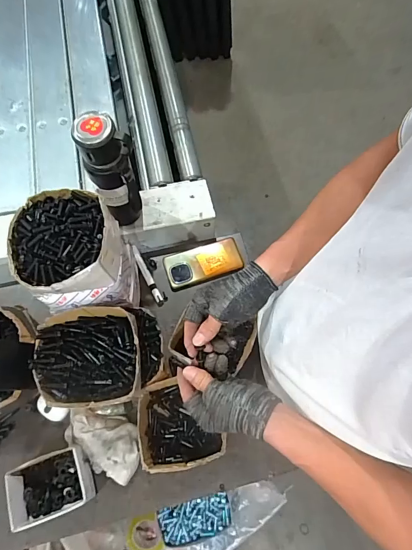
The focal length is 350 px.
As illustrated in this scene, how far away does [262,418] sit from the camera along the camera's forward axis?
427 mm

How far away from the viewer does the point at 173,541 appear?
0.824 metres

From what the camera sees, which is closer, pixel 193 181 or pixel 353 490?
pixel 353 490

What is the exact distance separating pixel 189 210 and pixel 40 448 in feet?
1.765

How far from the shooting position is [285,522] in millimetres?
1152

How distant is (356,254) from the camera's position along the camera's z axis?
339mm

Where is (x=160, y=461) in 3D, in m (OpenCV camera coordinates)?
(-0.081, 0.329, 0.620)

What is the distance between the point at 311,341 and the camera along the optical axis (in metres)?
0.399

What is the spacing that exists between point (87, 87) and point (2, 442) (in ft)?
2.694

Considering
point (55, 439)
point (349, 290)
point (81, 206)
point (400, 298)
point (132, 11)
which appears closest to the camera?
point (400, 298)

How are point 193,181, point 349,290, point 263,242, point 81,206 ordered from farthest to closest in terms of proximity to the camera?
point 263,242 → point 193,181 → point 81,206 → point 349,290

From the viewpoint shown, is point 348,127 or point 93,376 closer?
point 93,376

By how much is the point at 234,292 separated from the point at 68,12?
107.4cm

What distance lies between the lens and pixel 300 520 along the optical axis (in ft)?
3.791

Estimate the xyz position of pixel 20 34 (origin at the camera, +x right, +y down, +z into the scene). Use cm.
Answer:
(-50.8, -65.7, 96.1)

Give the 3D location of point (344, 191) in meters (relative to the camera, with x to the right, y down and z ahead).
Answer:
(0.178, -0.108, 0.451)

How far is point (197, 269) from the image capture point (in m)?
0.752

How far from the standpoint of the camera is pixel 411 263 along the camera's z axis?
279mm

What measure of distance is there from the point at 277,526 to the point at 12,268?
1.171 meters

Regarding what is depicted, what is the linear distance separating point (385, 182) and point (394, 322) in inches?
5.46

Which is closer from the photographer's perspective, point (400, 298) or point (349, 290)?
point (400, 298)

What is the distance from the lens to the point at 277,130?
1864 millimetres

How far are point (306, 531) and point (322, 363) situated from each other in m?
1.077
